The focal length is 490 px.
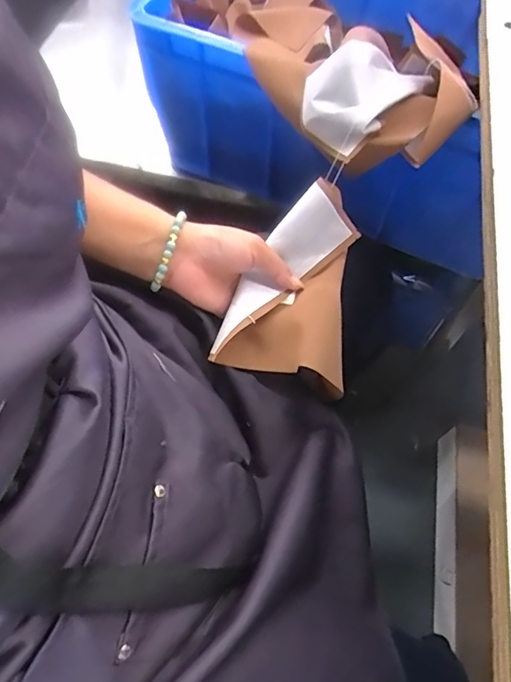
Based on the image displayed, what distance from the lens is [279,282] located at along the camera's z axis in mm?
446

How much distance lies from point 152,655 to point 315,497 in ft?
0.586

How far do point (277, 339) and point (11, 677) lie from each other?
0.938 ft

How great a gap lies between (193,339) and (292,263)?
0.372 ft

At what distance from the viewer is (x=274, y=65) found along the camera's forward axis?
1.739 feet

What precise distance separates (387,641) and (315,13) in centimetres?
70.3

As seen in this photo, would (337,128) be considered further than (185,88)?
No

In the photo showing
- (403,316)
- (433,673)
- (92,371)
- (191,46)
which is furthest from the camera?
(403,316)

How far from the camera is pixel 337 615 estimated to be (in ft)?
1.373

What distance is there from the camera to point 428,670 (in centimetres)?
48.4

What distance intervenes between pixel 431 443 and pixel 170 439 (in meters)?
0.899

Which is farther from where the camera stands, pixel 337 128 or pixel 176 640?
pixel 337 128

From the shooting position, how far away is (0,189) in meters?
0.178

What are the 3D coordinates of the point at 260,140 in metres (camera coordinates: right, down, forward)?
(0.006, -0.246, 0.602)

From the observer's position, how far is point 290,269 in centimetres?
44.9

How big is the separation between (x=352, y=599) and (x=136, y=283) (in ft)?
1.118

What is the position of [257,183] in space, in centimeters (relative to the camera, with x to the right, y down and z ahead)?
(0.3, -21.0, 65.4)

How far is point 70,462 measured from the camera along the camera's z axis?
0.262 meters

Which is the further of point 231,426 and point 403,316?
point 403,316

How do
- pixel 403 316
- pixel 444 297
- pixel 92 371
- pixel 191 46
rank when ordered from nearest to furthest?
pixel 92 371
pixel 191 46
pixel 444 297
pixel 403 316

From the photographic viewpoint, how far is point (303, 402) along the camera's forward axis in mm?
459

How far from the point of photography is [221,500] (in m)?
0.384

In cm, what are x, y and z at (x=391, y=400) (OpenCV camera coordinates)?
(32.0, 14.1, 115.5)
